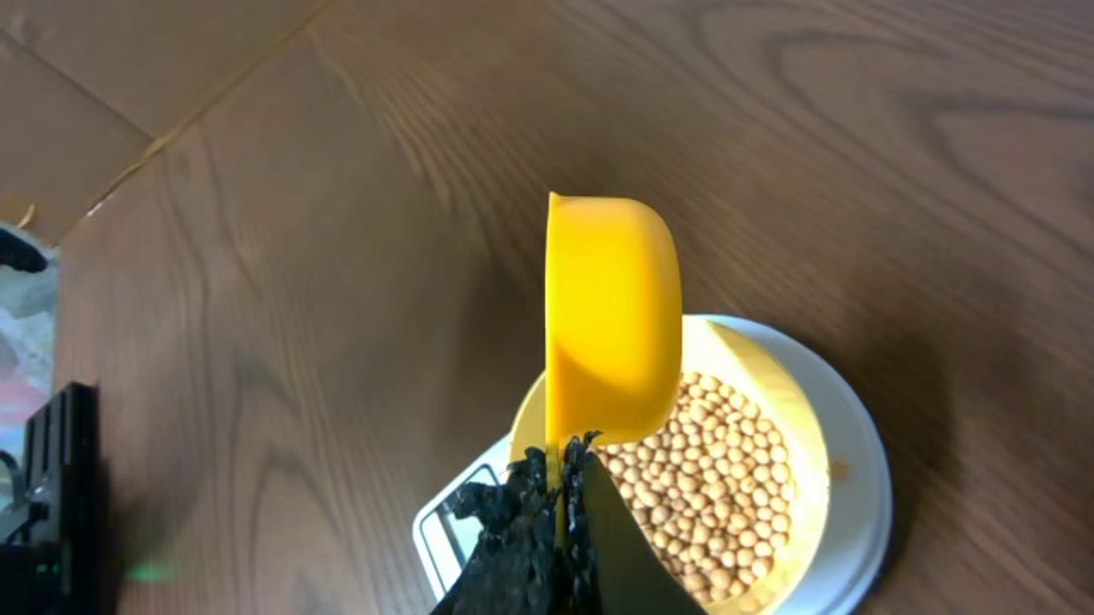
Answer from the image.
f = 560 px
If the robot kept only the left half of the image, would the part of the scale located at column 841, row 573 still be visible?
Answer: No.
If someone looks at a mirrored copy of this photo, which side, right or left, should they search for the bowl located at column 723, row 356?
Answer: Left.
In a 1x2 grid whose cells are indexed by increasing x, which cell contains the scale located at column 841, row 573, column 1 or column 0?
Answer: Column 1.
